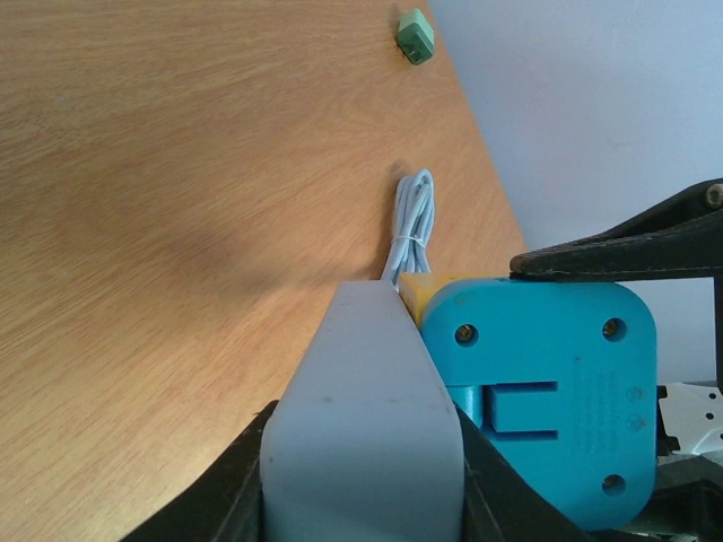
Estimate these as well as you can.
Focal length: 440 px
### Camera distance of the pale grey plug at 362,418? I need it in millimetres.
62 mm.

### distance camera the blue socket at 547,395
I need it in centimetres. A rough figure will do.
11 cm.

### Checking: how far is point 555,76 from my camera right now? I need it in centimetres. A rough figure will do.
61 cm.

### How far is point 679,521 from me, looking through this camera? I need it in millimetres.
124 mm.

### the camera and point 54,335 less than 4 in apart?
No.

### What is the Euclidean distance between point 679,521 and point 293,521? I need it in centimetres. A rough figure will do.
12 cm.

